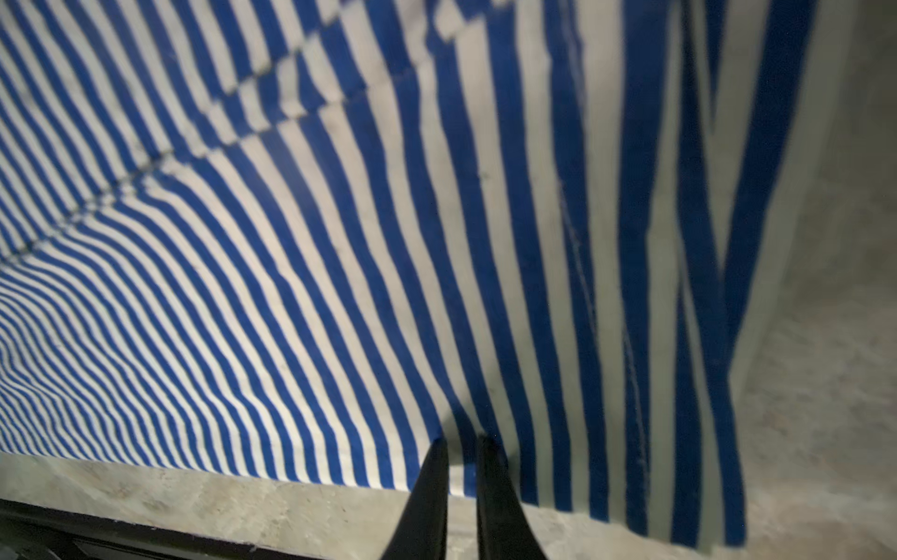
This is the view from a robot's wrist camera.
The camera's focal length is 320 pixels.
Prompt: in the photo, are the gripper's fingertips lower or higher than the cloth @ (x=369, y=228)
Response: lower

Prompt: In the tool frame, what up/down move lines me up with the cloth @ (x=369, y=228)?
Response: up by 6.4 cm

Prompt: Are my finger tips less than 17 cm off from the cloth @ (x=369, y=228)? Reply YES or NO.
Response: YES

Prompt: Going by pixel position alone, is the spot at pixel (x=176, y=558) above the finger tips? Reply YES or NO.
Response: NO

